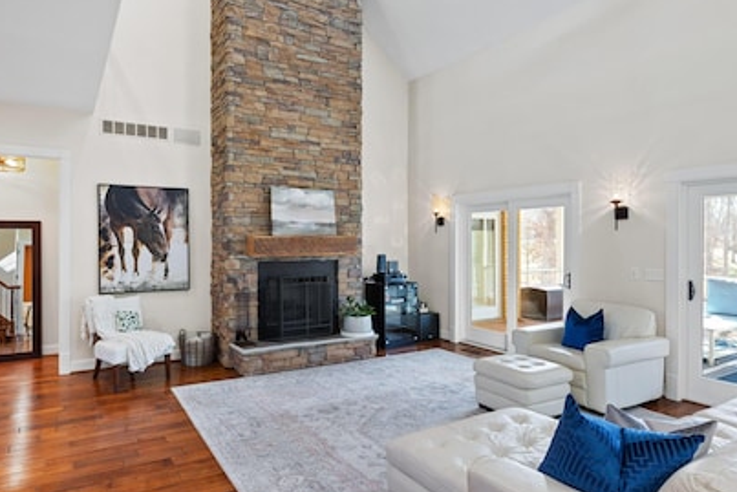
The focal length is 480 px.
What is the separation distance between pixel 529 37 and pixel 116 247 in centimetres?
537

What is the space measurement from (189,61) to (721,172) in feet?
18.6

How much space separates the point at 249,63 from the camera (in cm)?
557

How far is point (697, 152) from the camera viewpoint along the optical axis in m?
4.42

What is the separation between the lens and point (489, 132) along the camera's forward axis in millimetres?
6296

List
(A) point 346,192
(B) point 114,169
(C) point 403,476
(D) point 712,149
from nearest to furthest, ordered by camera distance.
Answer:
1. (C) point 403,476
2. (D) point 712,149
3. (B) point 114,169
4. (A) point 346,192

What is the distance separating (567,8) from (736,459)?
5091mm

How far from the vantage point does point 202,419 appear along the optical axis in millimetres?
3808

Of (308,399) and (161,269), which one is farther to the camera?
(161,269)

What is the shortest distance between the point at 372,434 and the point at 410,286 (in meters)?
3.44

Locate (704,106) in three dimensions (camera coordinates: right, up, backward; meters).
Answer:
(2.83, 1.19, -4.34)

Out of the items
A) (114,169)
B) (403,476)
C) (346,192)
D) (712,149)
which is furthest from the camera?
(346,192)

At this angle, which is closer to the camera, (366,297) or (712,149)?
(712,149)

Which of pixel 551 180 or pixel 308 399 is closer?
pixel 308 399

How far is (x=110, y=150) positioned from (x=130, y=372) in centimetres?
251

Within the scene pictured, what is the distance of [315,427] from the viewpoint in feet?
12.2

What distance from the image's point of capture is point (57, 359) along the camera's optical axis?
18.3ft

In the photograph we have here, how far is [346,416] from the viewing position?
3.97 metres

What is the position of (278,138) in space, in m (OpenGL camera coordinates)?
(-1.13, 1.33, -5.80)

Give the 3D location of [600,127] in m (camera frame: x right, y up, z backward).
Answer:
(2.33, 1.22, -5.12)

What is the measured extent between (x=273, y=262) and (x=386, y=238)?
2208 millimetres

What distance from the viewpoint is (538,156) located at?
5730 millimetres

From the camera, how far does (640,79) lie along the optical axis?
4759mm
